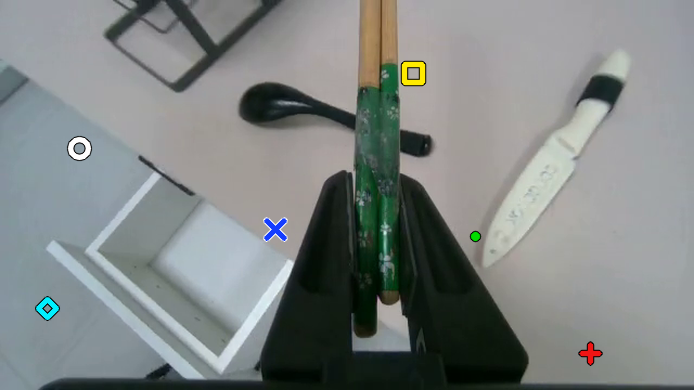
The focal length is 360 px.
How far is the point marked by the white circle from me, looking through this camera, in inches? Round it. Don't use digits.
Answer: fifty-three inches
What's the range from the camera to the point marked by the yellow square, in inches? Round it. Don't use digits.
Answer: thirteen inches
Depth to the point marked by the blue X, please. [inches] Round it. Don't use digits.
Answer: eleven inches
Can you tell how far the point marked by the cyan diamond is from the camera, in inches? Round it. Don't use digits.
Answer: forty-five inches
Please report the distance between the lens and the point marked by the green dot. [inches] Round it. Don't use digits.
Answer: eleven inches
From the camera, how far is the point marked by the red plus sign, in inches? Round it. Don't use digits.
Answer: nine inches
